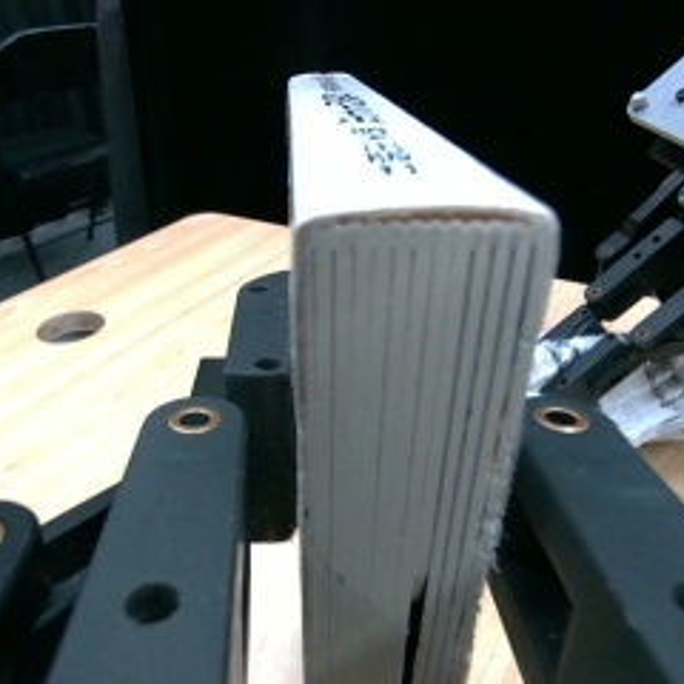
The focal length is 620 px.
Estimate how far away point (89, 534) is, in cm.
7.3
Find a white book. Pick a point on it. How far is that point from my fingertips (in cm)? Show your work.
Where the fingertips would meet: pixel (357, 353), depth ~ 11.2 cm
White book: pixel (426, 240), depth ~ 5.1 cm
Forward = object depth - fingertip depth = 5.1 - 11.2 = -6.1 cm
Right of the fingertips ~ 0.0 cm
Down from the fingertips ~ -1.0 cm
Distance = sqrt(forward**2 + right**2 + down**2) = sqrt((-6.1)**2 + 0.0**2 + (-1.0)**2) = 6.2 cm
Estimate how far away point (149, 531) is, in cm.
5.8
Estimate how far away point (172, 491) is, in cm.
6.4
